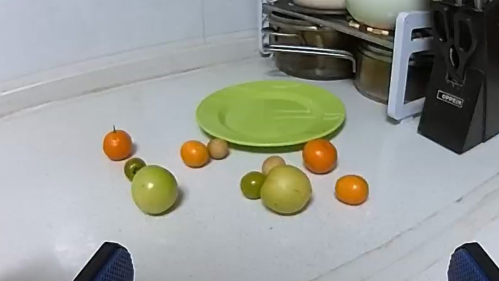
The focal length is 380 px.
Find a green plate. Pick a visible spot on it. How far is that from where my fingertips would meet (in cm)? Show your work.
Where the fingertips would meet: at (294, 236), depth ≈ 12.9 cm
Green plate: at (256, 113), depth ≈ 58.7 cm
Ahead = object depth - fingertip depth = 58.7 - 12.9 = 45.8 cm
Right of the fingertips ≈ -5.5 cm
Down from the fingertips ≈ -6.2 cm
Straight-line distance = sqrt(ahead^2 + right^2 + down^2) = sqrt(45.8^2 + (-5.5)^2 + (-6.2)^2) = 46.5 cm
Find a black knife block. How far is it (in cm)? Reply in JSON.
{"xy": [470, 108], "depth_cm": 46.1}
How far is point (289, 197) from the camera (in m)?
0.368
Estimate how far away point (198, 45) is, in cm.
77.2
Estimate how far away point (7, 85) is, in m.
0.588
